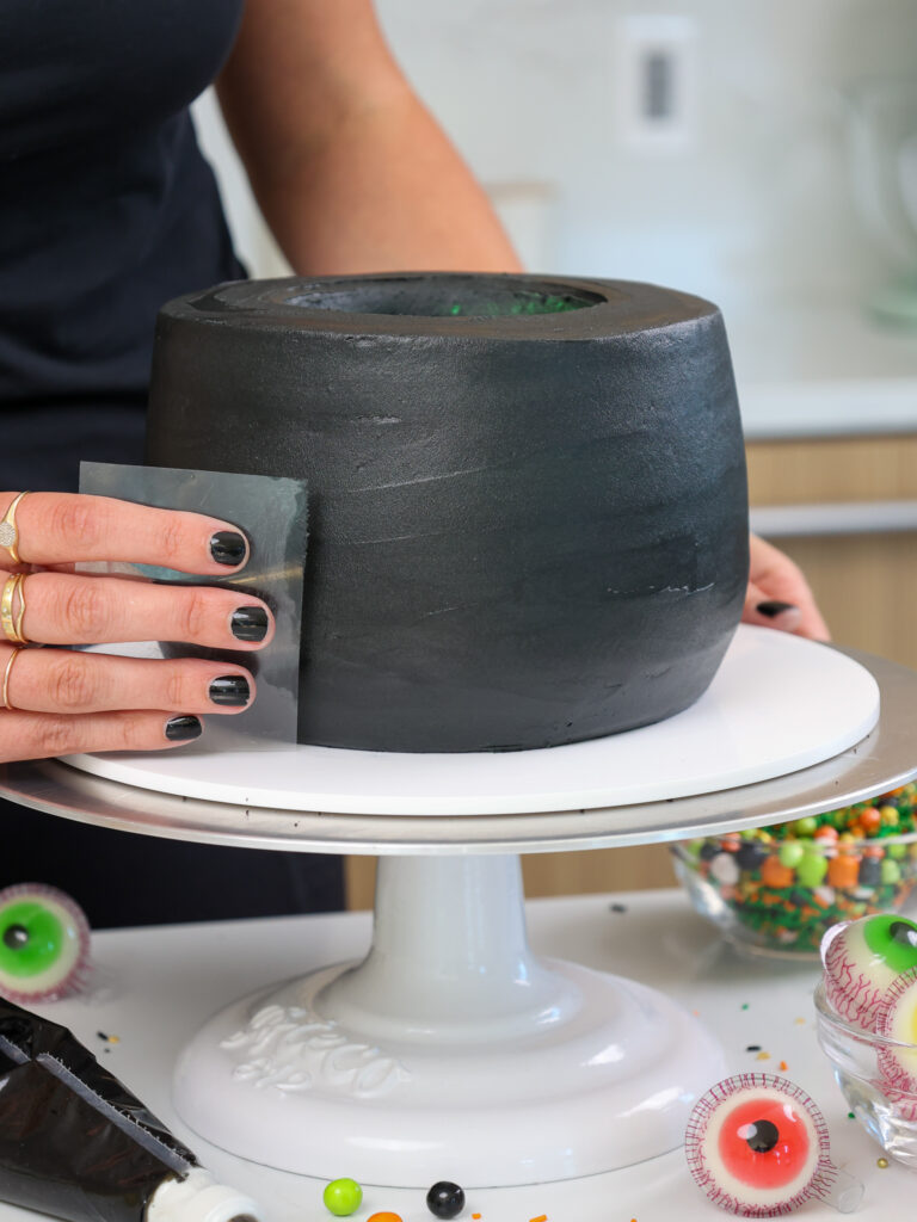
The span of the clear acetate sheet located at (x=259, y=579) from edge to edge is 2.8 in.
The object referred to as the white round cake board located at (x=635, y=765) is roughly 10.0 in long.
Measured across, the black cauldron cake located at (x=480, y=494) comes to 8.1 in.
